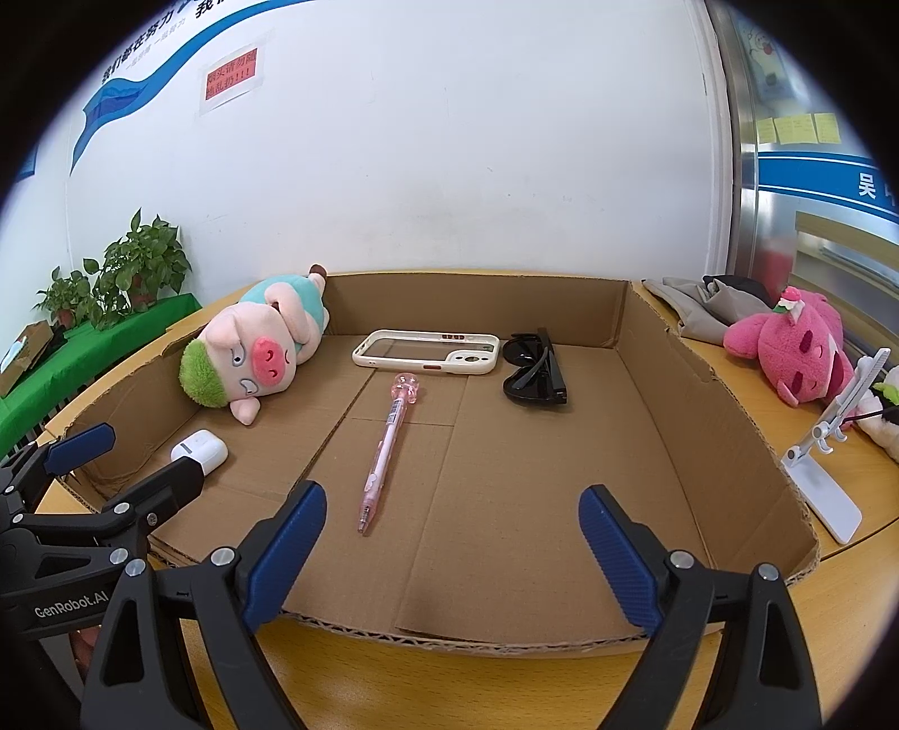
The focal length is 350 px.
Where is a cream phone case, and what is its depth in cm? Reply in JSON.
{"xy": [427, 351], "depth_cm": 37.0}
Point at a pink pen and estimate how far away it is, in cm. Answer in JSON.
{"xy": [388, 444], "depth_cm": 23.4}
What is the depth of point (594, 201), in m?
0.694
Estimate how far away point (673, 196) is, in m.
0.637
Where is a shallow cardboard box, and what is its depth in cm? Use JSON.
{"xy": [703, 405], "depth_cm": 17.7}
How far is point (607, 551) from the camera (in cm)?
8.3
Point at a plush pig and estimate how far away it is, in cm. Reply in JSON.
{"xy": [253, 351], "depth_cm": 25.3}
